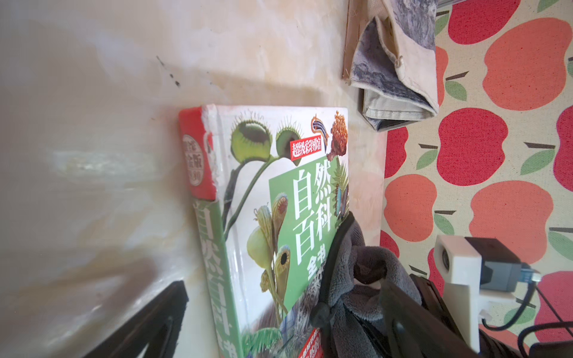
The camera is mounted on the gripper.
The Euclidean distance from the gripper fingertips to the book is 7 centimeters.
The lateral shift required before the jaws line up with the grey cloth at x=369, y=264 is 9 centimeters right.
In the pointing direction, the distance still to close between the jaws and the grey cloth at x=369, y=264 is 8 centimeters.
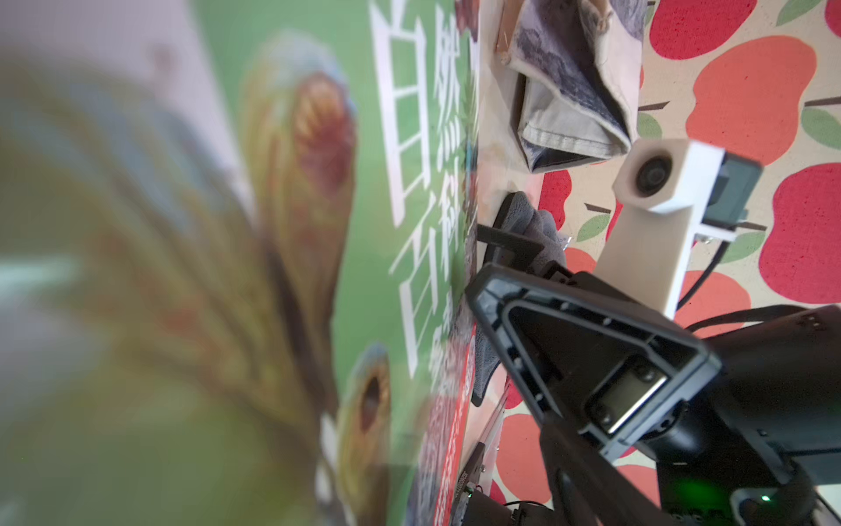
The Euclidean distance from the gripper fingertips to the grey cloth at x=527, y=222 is 28 centimeters.
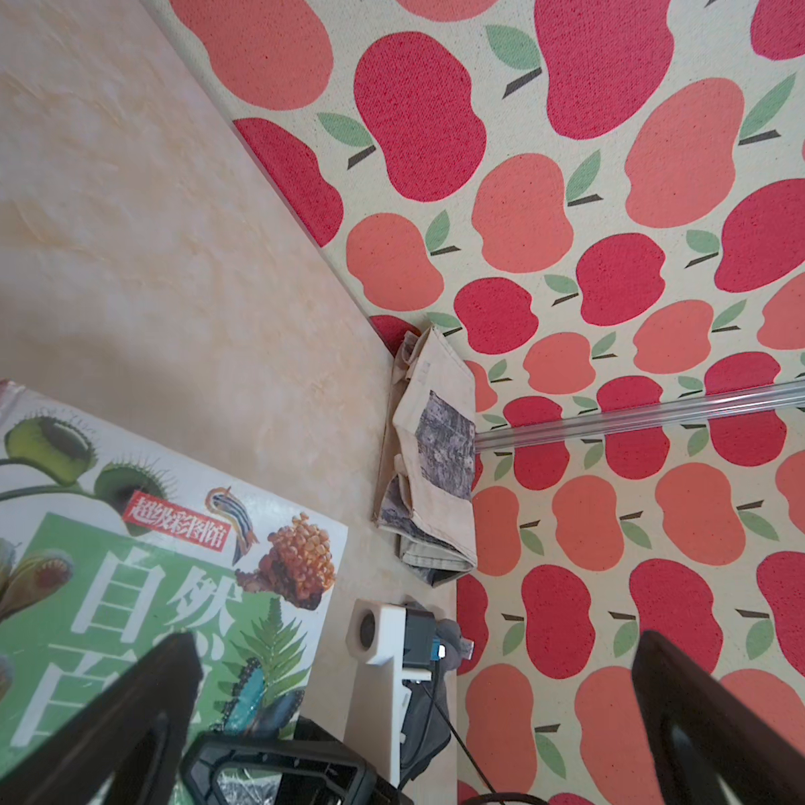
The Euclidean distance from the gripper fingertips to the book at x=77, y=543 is 15 centimeters.
